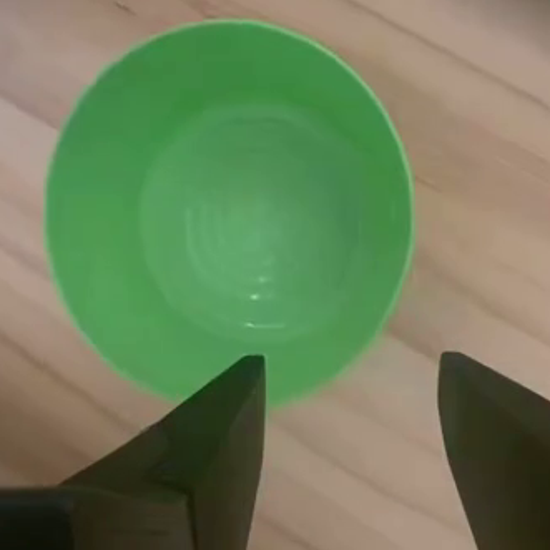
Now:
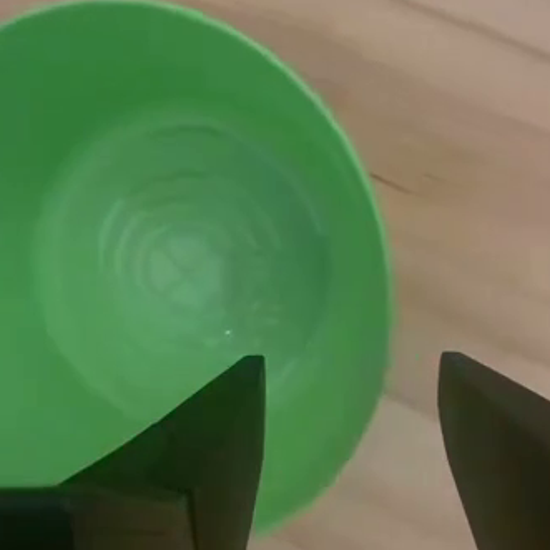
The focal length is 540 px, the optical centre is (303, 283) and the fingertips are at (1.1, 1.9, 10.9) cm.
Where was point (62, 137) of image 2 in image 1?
[179, 116]
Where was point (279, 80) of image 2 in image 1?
[361, 97]
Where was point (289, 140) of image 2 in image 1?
[347, 137]
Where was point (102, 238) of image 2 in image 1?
[187, 197]
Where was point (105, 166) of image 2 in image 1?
[199, 142]
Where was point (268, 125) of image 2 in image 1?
[332, 125]
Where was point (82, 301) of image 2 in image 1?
[165, 243]
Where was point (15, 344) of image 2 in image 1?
[121, 267]
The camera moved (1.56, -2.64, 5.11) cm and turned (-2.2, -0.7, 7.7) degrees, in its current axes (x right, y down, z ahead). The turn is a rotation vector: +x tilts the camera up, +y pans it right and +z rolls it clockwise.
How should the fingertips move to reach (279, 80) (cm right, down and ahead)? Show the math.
Match in image 1: (361, 97)
Lens distortion: small
With the camera's turn undone = (361, 97) rotated by (2.2, 0.7, -7.7) degrees = (341, 67)
Disparity in x = 341 - 279 = 62 px
Pixels from centre = 341 - 303 = 38 px
Depth = (focal length · move right - pixels from centre · move ahead) / disparity = (540 · 1.56 - 38 · 5.11) / 62 = (842.4 - 194.18) / 62 = 648.22 / 62 = 10.5 cm
Right of the camera = (x - centre x) · depth / focal length = (279 - 303) · 10.5 / 540 = -0.5 cm
Down from the camera = (y - centre y) · depth / focal length = (80 - 283) · 10.5 / 540 = -3.9 cm
From the fingertips = (right, down, depth) - fingertips = (-0.5, -3.9, 10.5) - (1.1, 1.9, 10.9) = (-1.6, -5.8, -0.4) cm
Between the fingers? no
